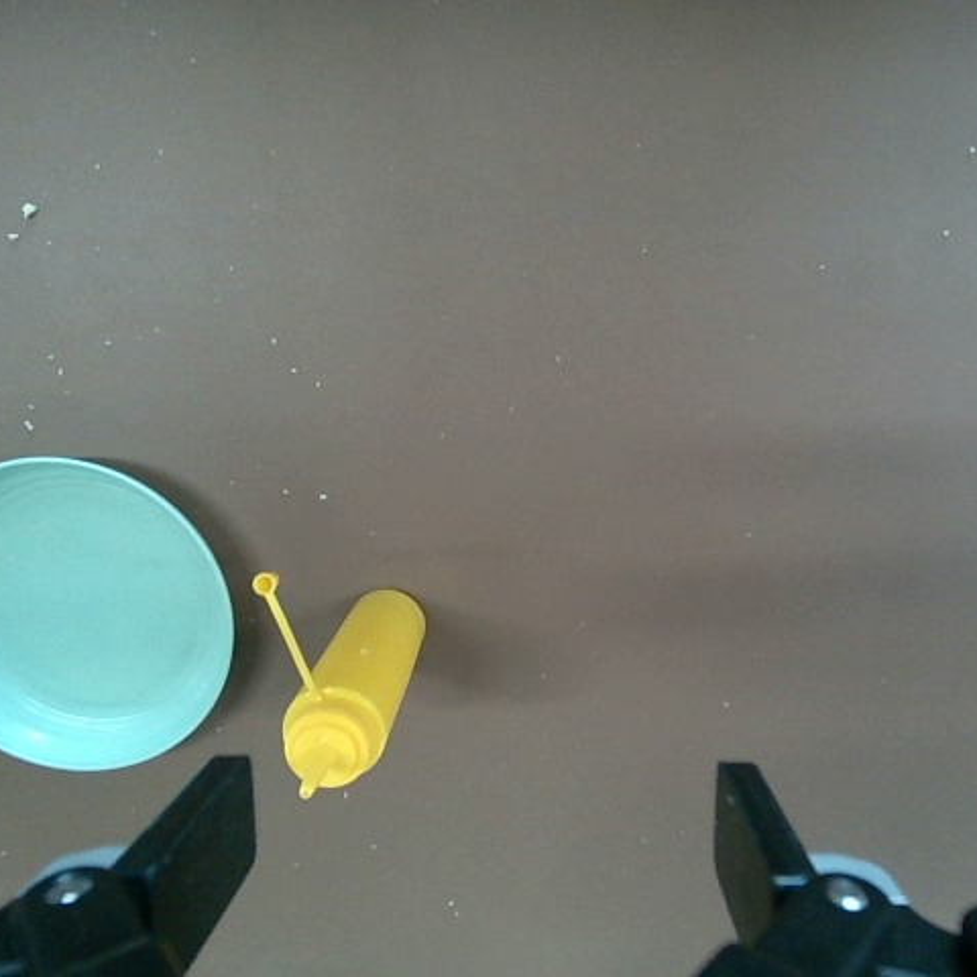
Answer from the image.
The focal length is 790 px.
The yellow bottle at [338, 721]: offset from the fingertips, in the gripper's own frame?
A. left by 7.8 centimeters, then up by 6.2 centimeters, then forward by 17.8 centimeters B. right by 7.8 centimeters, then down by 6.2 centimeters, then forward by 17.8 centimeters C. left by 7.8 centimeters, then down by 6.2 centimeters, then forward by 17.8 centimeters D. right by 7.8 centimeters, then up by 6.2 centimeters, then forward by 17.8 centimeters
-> C. left by 7.8 centimeters, then down by 6.2 centimeters, then forward by 17.8 centimeters
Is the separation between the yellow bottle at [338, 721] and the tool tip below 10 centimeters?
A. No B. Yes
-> A. No
